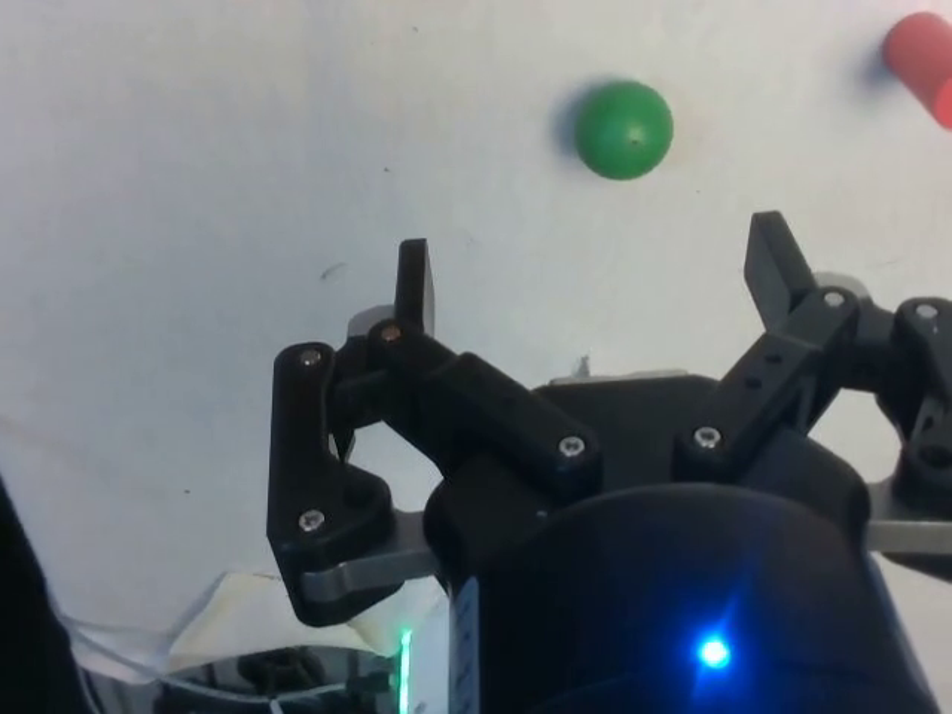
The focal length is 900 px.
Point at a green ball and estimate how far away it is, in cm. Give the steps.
Pixel: (622, 125)
Edge pixels: (576, 130), (673, 130)
Apparent size = 673 - 576 = 97 px
Actual size ≈ 4.3 cm
Distance = focal length * actual size / apparent size = 900 * 4.3 / 97 = 39.9 cm
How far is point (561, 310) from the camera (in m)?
0.511
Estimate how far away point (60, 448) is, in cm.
58.5
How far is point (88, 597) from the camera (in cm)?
69.5
